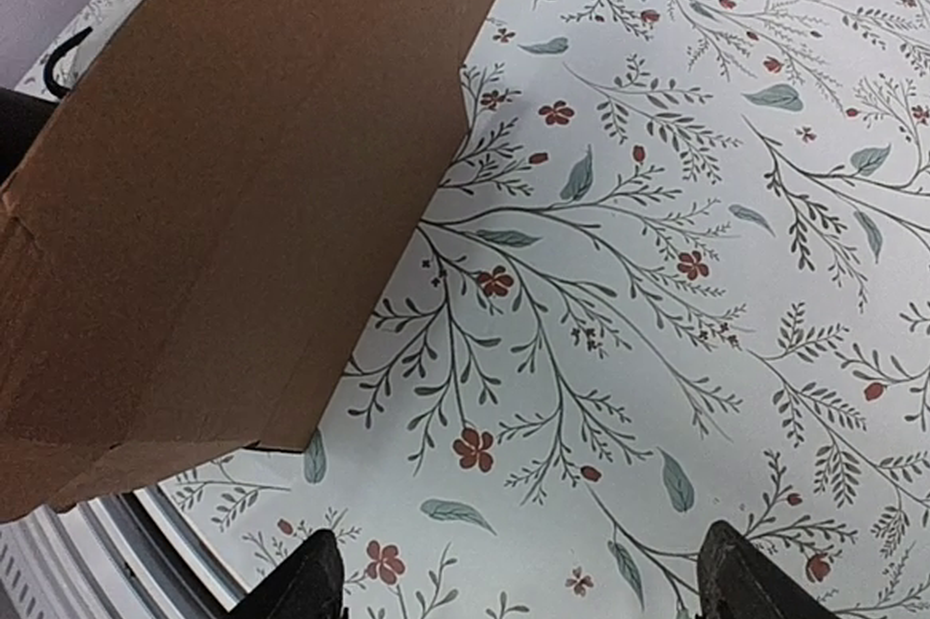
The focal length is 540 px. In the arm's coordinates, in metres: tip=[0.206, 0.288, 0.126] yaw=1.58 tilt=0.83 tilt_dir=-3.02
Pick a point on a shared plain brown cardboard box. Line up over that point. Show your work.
Shared plain brown cardboard box: pixel (211, 212)
Going straight down, the gripper lands at: (557, 521)
Offset right in the image ≈ -0.061 m
Offset up in the image ≈ 0.068 m
Image right, in the arm's axes = (cos(yaw), sin(yaw)) = (cos(1.58), sin(1.58)) = (-0.009, 1.000)
Image up, in the arm's axes = (-sin(yaw), cos(yaw)) = (-1.000, -0.009)
Move = offset right × image right + offset up × image up = -0.061 × (-0.009, 1.000) + 0.068 × (-1.000, -0.009) = (-0.067, -0.062) m
Target = tip + move = (0.206, 0.288) + (-0.067, -0.062) = (0.139, 0.226) m
Length of the move = √((-0.067)² + (-0.062)²) = 0.091 m
Lined up before the move (within 0.02 m)? 0.091 ≥ 0.02, so no
